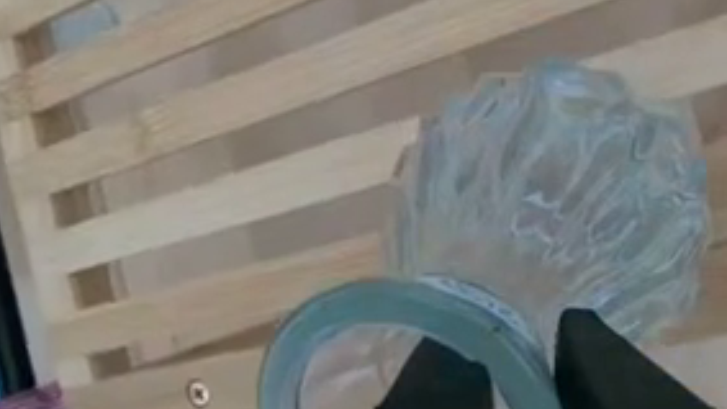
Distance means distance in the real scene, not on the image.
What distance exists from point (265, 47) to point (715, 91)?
0.127 metres

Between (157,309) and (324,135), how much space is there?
3.28 inches

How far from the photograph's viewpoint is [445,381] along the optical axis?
0.269 ft

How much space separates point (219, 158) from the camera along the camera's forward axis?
0.260 meters

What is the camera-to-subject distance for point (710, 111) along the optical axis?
190 millimetres

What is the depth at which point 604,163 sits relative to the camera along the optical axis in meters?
0.127

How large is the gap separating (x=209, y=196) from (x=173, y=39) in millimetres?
49

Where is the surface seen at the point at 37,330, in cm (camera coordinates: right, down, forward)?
(-20.4, 8.0, 54.3)

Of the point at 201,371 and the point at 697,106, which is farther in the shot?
the point at 201,371

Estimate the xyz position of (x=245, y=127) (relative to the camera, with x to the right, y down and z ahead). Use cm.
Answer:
(-3.5, -2.3, 25.5)

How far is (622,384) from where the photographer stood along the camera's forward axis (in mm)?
79

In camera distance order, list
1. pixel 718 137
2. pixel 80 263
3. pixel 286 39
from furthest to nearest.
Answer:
pixel 80 263 → pixel 286 39 → pixel 718 137

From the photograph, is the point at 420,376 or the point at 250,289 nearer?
the point at 420,376

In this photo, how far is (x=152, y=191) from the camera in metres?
0.274

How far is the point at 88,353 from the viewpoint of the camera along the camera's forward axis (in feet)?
0.949

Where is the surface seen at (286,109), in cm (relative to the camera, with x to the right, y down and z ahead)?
(-2.2, -2.8, 24.7)

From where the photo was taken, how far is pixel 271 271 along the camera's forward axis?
254 millimetres

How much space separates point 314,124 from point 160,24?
2.44 inches

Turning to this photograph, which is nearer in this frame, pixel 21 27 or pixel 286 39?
pixel 286 39

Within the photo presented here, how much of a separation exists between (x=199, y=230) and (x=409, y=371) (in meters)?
0.188

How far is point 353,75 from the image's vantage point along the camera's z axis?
236 mm

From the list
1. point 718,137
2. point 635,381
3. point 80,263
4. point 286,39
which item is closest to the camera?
point 635,381

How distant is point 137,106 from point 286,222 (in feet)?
0.213
